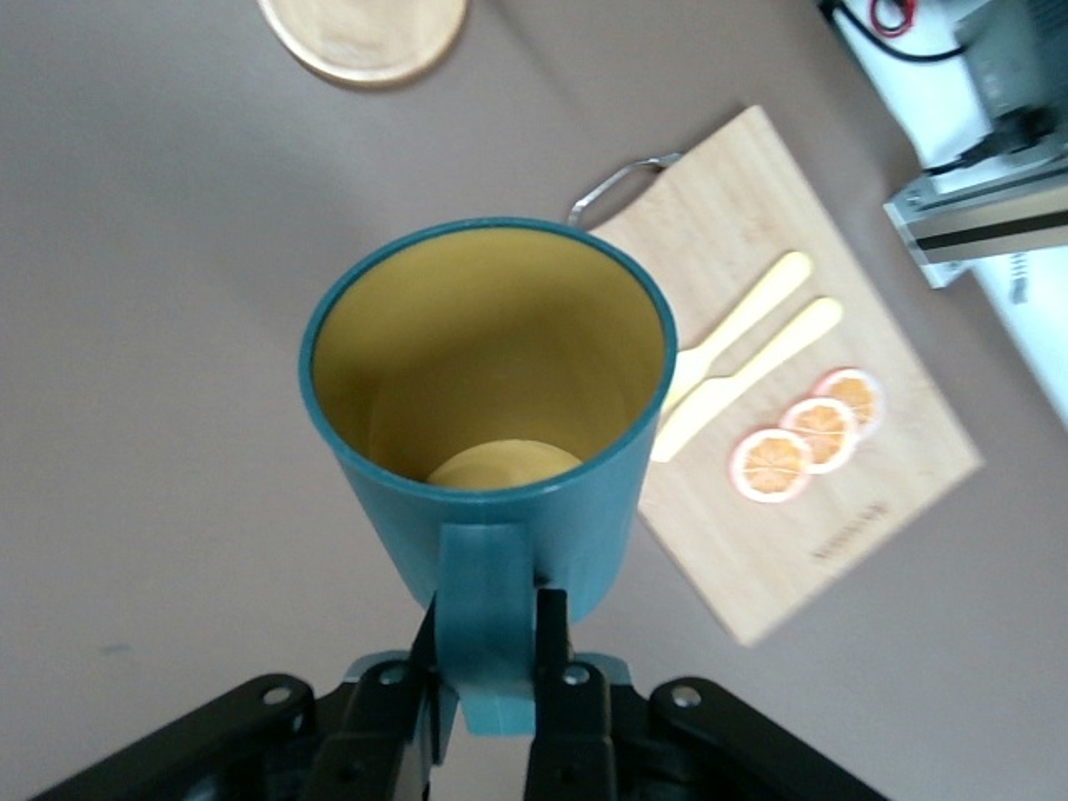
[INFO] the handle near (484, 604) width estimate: 17 millimetres
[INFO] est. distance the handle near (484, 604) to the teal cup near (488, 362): 88 millimetres
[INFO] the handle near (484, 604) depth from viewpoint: 113 millimetres
